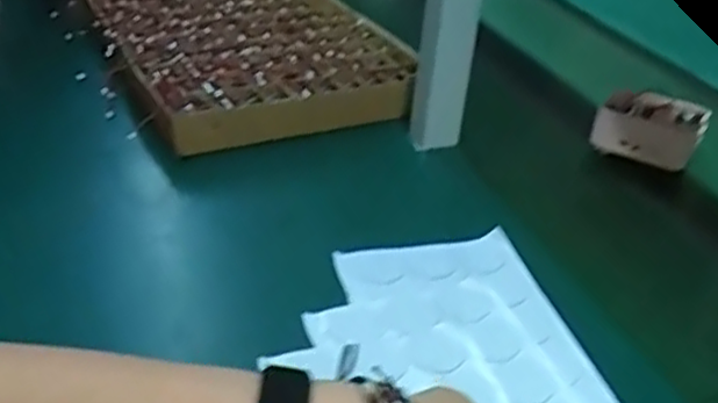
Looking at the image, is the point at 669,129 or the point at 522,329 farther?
the point at 669,129

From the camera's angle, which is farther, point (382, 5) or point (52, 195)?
point (382, 5)

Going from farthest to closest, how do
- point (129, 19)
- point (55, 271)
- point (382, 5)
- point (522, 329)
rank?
point (382, 5) > point (129, 19) > point (55, 271) > point (522, 329)

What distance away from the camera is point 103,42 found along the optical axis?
793mm

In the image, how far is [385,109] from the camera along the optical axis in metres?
0.760

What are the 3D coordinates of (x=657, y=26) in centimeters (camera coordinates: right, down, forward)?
(51.3, -30.2, 133.4)

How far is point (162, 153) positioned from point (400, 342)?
29.5 centimetres

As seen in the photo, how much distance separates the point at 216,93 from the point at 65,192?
158 mm

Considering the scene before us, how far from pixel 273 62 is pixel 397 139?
0.151m

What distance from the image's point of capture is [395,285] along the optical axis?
0.564 m

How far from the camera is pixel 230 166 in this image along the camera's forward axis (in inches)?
27.77

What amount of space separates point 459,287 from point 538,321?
0.061 meters

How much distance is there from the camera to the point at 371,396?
0.313 metres

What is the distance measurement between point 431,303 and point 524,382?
0.091 meters

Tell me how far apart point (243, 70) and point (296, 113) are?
8.1cm

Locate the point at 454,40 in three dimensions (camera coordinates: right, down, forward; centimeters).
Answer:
(8.5, -14.3, 68.9)

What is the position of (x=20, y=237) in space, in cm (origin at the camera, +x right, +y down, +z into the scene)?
(-28.6, 3.0, 66.2)

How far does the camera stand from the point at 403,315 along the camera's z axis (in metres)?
0.538

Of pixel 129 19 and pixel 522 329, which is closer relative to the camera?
pixel 522 329

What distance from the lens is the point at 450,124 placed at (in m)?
0.733

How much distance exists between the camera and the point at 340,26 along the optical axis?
2.877ft

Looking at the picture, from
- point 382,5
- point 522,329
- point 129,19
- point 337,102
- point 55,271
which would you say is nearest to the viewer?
point 522,329

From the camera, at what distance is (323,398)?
12.01 inches
